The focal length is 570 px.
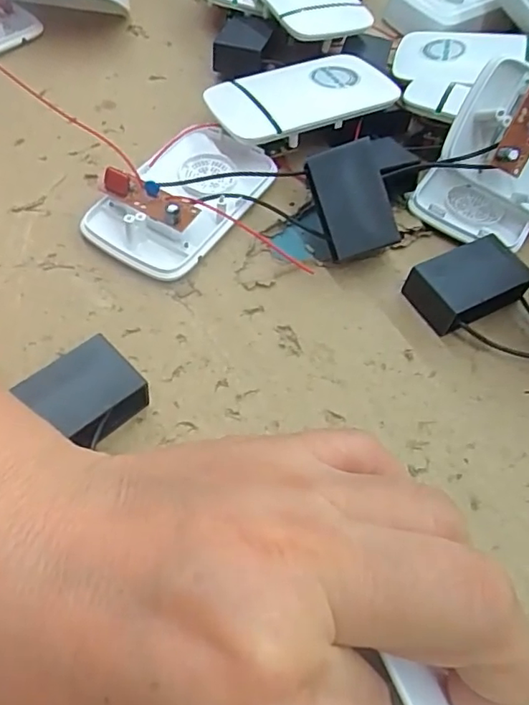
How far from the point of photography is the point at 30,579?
116mm

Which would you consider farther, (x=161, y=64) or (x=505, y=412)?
(x=161, y=64)

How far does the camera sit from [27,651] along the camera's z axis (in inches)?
4.34

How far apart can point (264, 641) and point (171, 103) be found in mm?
296

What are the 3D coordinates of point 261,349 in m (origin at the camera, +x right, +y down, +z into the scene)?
(-0.001, -0.001, 0.239)

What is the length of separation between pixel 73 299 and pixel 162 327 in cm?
4.1

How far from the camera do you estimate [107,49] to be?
0.349m

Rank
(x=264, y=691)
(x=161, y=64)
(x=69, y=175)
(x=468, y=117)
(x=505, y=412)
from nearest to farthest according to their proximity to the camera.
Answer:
(x=264, y=691) → (x=505, y=412) → (x=468, y=117) → (x=69, y=175) → (x=161, y=64)

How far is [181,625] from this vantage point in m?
0.103

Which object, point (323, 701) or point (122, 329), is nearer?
point (323, 701)

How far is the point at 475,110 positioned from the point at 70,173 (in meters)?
0.196

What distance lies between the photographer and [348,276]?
262 mm

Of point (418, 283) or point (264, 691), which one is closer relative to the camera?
point (264, 691)

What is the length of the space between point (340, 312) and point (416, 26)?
0.768 ft

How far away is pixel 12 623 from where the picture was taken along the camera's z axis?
113 mm

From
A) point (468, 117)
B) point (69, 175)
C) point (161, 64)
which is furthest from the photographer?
point (161, 64)

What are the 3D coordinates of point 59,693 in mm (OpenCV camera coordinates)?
(-38, 63, 107)

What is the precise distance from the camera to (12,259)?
25.0 centimetres

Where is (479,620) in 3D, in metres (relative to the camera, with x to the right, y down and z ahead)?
(0.041, 0.051, 0.111)

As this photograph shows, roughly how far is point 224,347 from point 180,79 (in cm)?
18.8

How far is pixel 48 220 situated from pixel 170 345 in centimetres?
9.4

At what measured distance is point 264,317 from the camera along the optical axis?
9.71 inches

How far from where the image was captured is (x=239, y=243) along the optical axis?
0.265 m
